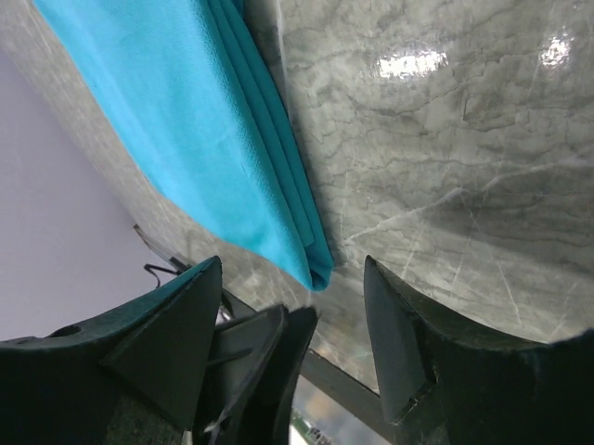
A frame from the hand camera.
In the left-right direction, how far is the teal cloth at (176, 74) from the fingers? left 57 mm
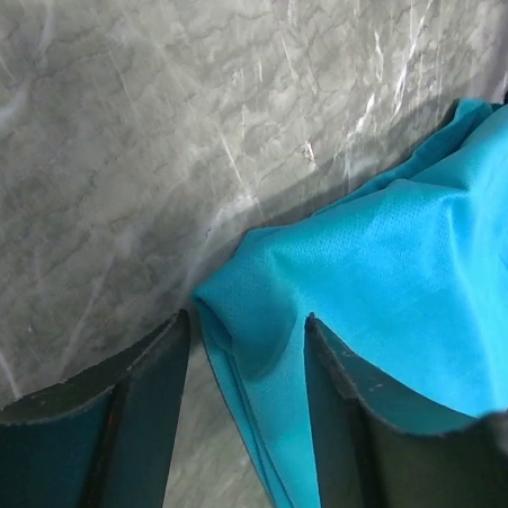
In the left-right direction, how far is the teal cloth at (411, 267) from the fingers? right 67 mm
